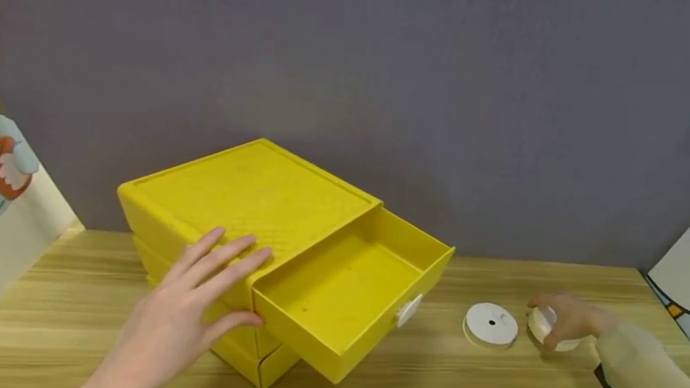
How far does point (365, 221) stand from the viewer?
0.538 metres

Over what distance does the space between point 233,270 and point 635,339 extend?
15.59 inches

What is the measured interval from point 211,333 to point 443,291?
40.3 cm

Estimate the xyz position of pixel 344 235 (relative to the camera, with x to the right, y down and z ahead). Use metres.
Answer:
(0.001, 0.057, 0.517)

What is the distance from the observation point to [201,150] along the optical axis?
0.588 m

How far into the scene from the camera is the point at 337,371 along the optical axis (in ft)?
1.142

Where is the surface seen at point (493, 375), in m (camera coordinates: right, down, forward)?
(0.200, 0.275, 0.526)

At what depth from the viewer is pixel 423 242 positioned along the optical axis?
1.519 ft

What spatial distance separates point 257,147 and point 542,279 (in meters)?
0.538

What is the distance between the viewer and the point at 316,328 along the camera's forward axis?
0.413 meters

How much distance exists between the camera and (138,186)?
46.6cm

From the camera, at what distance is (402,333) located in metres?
0.580

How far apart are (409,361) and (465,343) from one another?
0.088 meters

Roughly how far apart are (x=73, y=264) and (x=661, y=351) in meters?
0.764

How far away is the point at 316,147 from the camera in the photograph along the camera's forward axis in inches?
22.29

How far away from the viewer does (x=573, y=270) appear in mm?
715

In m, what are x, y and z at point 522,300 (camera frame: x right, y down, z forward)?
(0.293, 0.198, 0.642)

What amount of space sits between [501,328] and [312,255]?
0.315 meters

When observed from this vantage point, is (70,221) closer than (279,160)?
No
